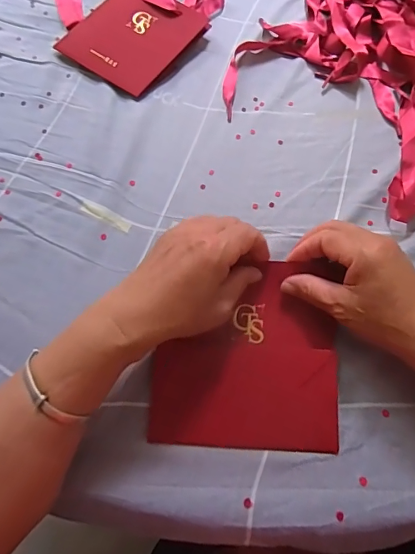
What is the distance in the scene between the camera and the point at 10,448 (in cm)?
29.8

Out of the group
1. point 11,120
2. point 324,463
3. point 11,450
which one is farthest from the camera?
point 11,120

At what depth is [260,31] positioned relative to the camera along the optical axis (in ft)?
1.590

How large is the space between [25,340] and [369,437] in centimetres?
28.5

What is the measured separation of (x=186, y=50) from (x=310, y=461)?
17.44 inches

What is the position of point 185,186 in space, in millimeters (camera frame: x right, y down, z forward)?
(-22, -93, 418)

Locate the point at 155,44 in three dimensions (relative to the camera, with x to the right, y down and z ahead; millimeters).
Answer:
(-65, -283, 472)

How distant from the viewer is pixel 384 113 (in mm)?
425

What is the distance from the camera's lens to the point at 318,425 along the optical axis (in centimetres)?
32.6

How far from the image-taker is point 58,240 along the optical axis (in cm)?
40.8

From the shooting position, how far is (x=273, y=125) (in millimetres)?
432

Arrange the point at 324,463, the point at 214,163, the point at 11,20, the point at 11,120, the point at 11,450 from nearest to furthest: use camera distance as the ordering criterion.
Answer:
the point at 11,450 < the point at 324,463 < the point at 214,163 < the point at 11,120 < the point at 11,20

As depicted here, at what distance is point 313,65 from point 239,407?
1.253 ft

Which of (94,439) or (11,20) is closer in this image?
(94,439)

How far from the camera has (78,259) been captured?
0.395 m

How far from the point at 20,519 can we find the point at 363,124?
1.438ft

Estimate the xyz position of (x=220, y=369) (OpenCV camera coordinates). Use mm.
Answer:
(12, 67, 347)

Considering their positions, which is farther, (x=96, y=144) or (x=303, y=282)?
(x=96, y=144)

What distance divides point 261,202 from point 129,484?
0.247 meters

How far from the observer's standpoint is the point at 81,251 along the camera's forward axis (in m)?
0.398

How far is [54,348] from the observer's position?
30.8 centimetres

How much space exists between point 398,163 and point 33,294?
365 millimetres

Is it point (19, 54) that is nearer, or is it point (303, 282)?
point (303, 282)
